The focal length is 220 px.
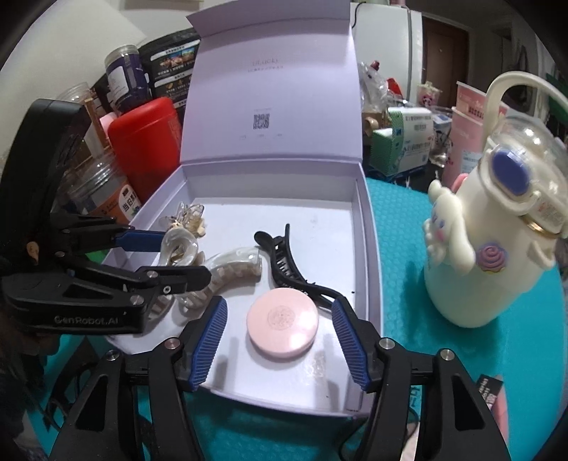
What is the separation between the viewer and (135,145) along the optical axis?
20.2 centimetres

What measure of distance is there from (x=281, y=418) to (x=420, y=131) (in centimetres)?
37.9

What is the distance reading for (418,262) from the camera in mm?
184

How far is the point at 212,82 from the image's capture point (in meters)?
0.220

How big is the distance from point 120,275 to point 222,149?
0.192 meters

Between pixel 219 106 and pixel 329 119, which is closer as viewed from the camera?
pixel 329 119

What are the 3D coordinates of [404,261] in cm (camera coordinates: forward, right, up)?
(18.8, 12.1, -1.9)

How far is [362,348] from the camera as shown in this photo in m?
0.072

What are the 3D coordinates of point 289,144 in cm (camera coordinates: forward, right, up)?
(21.7, 1.1, 10.5)

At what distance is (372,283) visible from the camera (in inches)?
5.13

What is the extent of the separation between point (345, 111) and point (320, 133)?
4.0cm

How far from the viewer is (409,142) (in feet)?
0.826

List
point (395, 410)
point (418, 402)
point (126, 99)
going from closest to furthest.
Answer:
point (395, 410), point (418, 402), point (126, 99)

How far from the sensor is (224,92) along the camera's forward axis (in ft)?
0.721

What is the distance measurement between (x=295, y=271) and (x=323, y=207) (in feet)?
0.340

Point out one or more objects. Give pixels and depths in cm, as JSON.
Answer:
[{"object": "compact", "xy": [282, 326], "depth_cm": 13.7}]

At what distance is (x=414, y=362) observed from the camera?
0.063 meters
